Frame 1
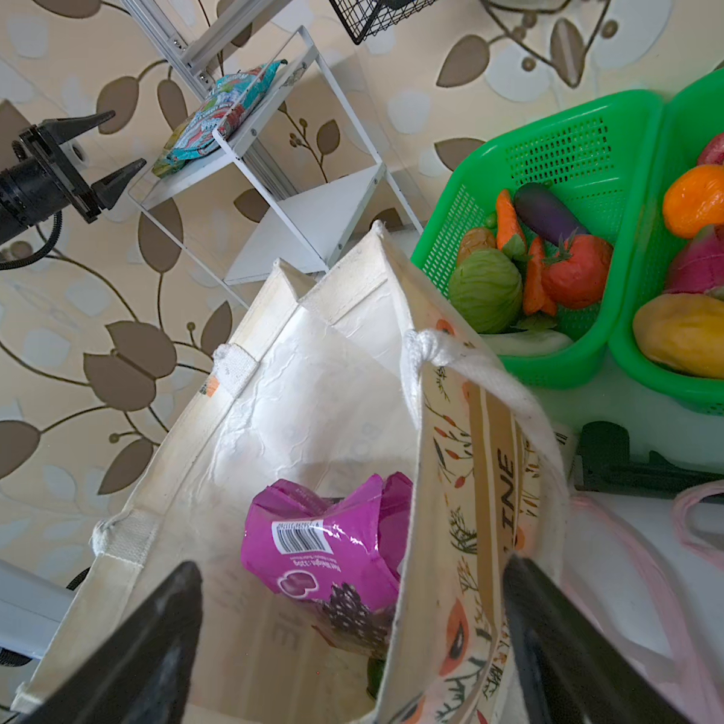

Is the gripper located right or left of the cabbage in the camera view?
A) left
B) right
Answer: A)
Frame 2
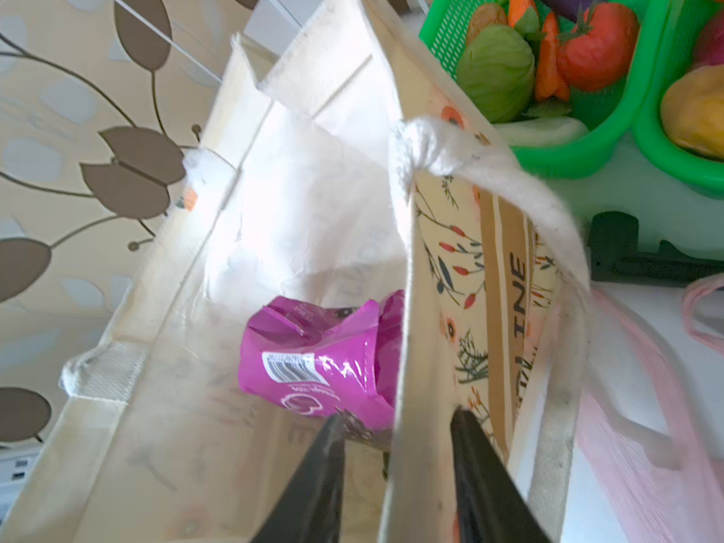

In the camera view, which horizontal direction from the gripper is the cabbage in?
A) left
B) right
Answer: B)
